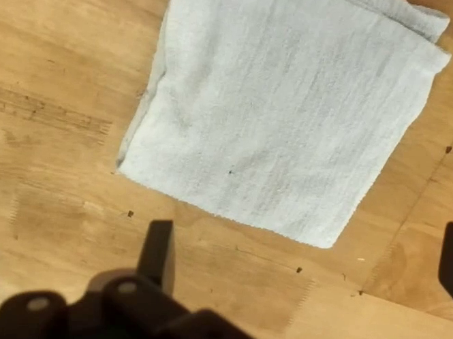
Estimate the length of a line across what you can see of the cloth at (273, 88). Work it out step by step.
True size ≈ 20.2 cm
Edge pixels: (159, 36), (395, 144)
Size in the image = √((395 - 159)² + (144 - 36)²) = 260 px
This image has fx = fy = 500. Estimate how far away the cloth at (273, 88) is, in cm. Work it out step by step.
Depth = focal length × true size / size in the image = 500 × 20.2 / 260 = 38.8 cm
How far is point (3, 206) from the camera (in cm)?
42.3
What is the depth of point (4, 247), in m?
0.44
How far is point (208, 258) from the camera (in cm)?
44.9
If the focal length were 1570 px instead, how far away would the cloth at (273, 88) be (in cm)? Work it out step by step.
Depth = focal length × true size / size in the image = 1570 × 20.2 / 260 = 122.0 cm
